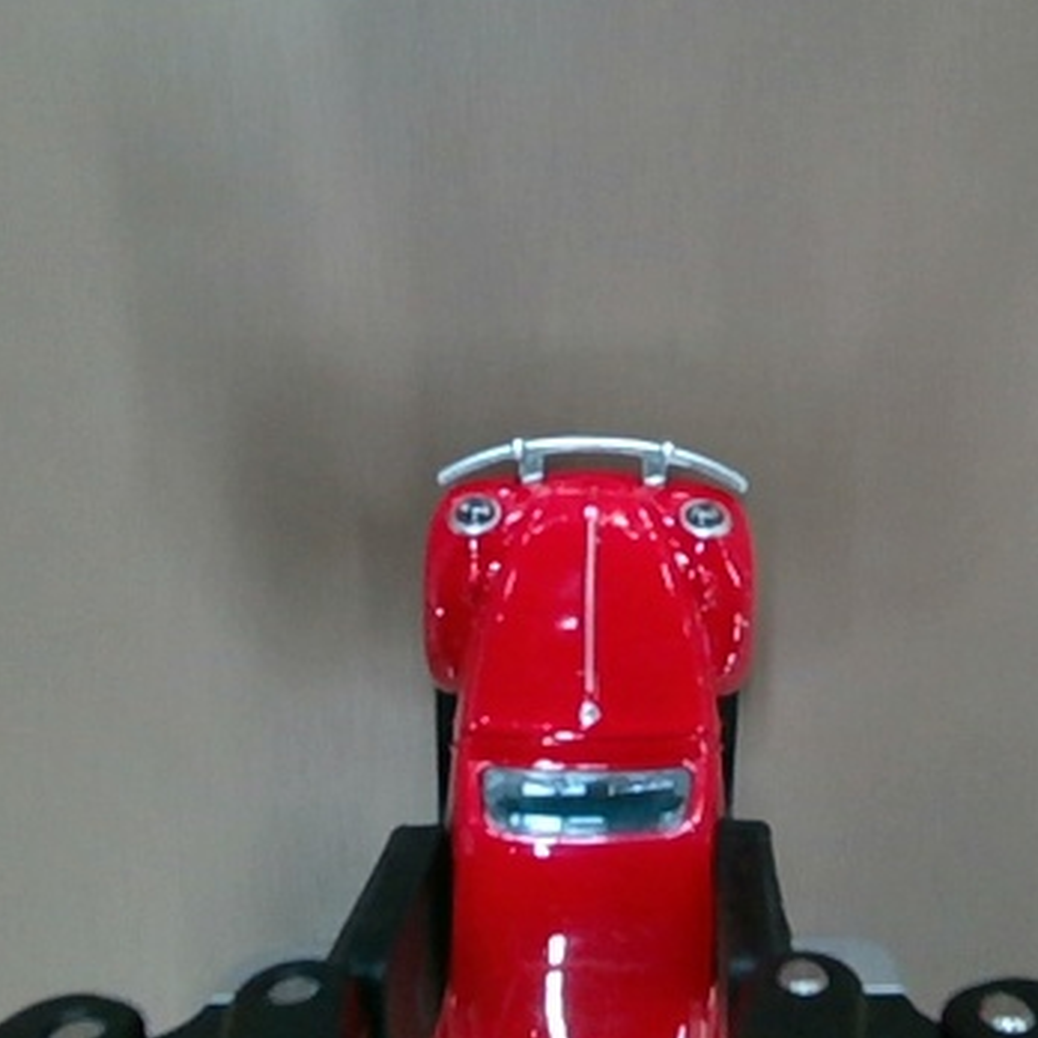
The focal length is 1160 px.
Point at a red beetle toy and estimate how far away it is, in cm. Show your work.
Location: (589, 580)
Edge pixels: (442, 793), (726, 793)
Size in pixels = 726 - 442 = 284 px
Physical size ~ 3.5 cm
Depth = focal length * physical size / size in pixels = 1160 * 3.5 / 284 = 14.3 cm
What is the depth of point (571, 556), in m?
0.15
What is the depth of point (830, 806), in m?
0.18
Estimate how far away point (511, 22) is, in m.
0.16
